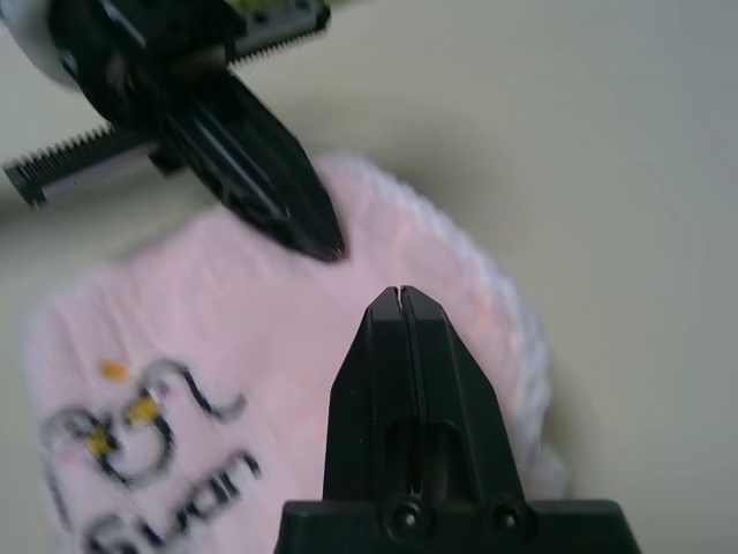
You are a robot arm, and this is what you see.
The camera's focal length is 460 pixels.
camera range to pixel (x=225, y=364) (millimetres): 160
distance pixel (x=187, y=421) to pixel (x=72, y=381) (millimetres): 54
camera-to-pixel (x=72, y=396) distance (millimetres): 167
